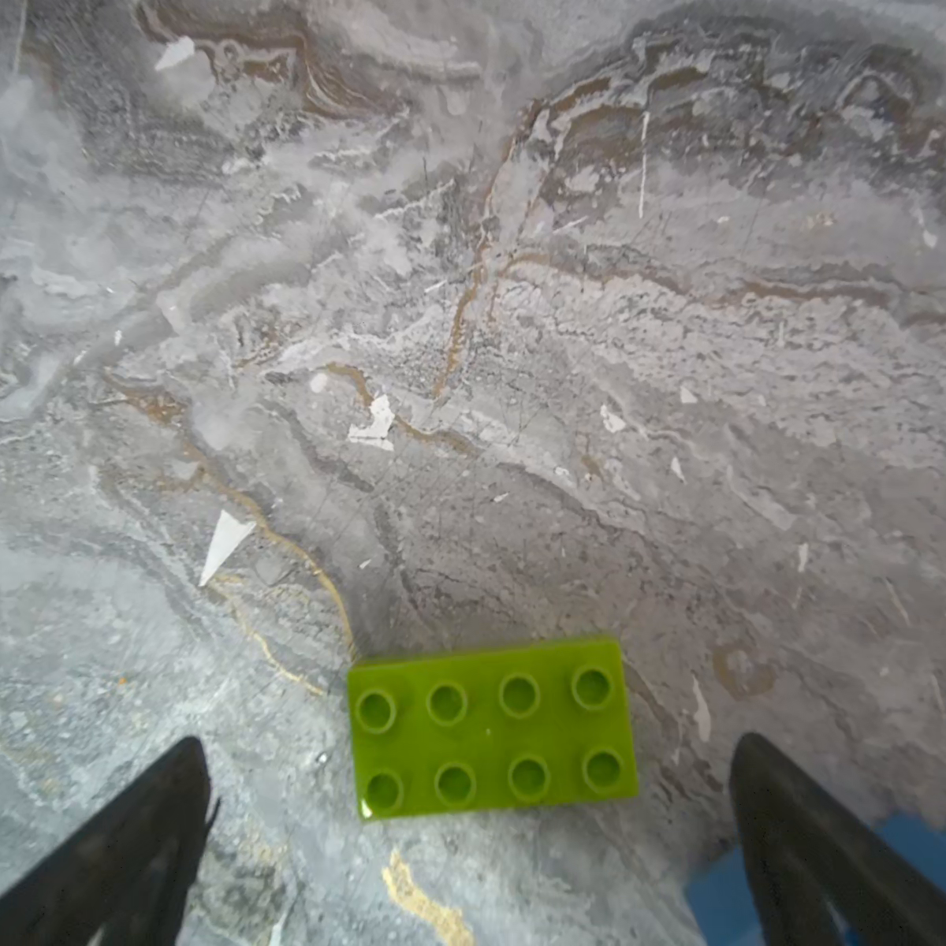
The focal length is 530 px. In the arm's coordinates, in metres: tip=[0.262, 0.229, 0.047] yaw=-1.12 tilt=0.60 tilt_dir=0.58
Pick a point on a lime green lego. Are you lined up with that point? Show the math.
Lime green lego: pixel (501, 727)
Where the gripper would land if lowered vertically: (487, 719)
Offset right in the picture ≈ 0.004 m
Offset up in the picture ≈ -0.002 m
Picture right, in the arm's axes = (cos(yaw), sin(yaw)) = (cos(-1.12), sin(-1.12)) = (0.436, -0.900)
Picture up, in the arm's axes = (-sin(yaw), cos(yaw)) = (0.900, 0.436)
Move = offset right * picture right + offset up * picture up = 0.004 * (0.436, -0.900) + (-0.002) * (0.900, 0.436) = (0.000, -0.004) m
Goal = tip + move = (0.262, 0.229) + (0.000, -0.004) = (0.262, 0.225) m
Distance to move = sqrt(0.000^2 + (-0.004)^2) = 0.004 m
Lined up (within 0.02 m)? 0.004 < 0.02, so yes
